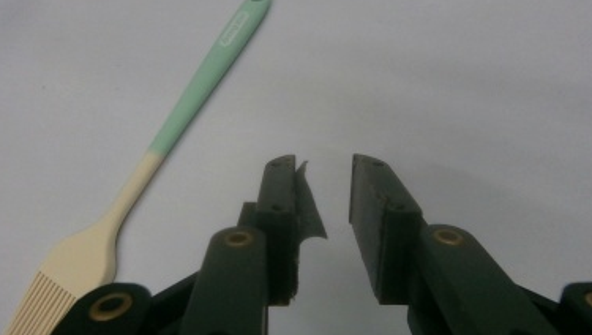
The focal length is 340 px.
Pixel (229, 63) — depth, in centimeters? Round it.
18cm
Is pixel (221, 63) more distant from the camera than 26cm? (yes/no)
no
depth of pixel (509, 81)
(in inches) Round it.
6in
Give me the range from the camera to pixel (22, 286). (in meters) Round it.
0.16m
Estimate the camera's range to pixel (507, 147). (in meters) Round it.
0.15m
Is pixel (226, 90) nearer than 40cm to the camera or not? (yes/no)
yes
